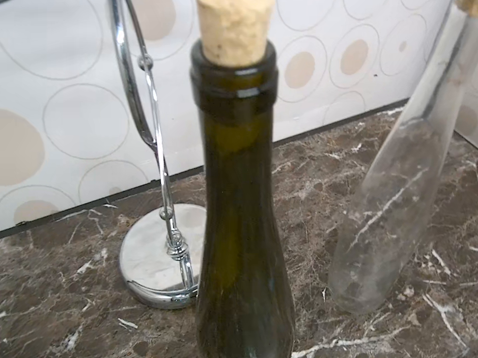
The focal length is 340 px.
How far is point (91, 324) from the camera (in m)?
0.393
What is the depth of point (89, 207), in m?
0.502
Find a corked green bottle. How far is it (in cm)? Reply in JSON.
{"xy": [246, 312], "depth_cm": 19.4}
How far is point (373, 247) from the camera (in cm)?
32.9
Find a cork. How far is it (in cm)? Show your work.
Location: (235, 3)
Opposite edges: (199, 22), (269, 22)
Apparent size = 269 - 199 = 70 px
Real size: about 1.9 cm
Depth = focal length * real size / apparent size = 340 * 1.9 / 70 = 9.2 cm
